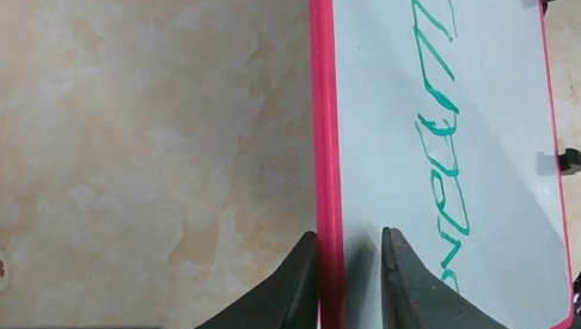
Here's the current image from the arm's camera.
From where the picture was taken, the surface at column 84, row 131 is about 36.7 centimetres away.
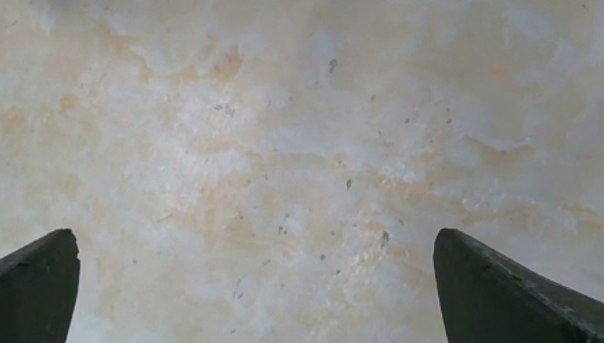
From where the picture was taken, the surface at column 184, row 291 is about 31.2 centimetres away.
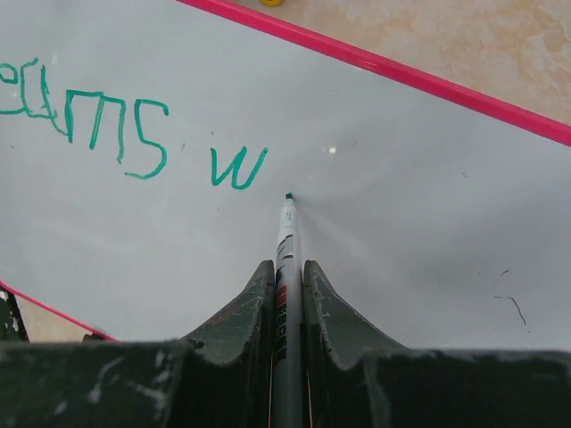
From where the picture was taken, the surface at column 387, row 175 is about 16.8 centimetres away.
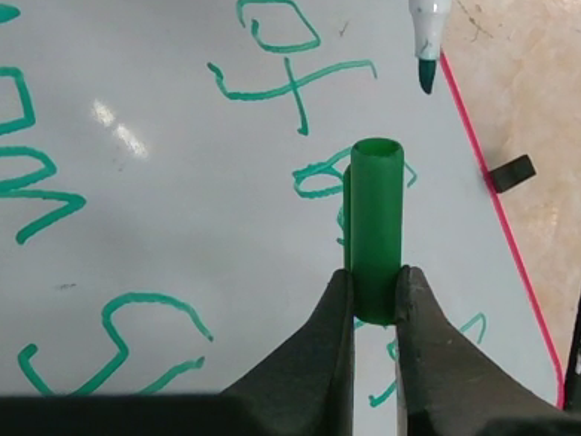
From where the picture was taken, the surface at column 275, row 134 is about 24.7 centimetres away.
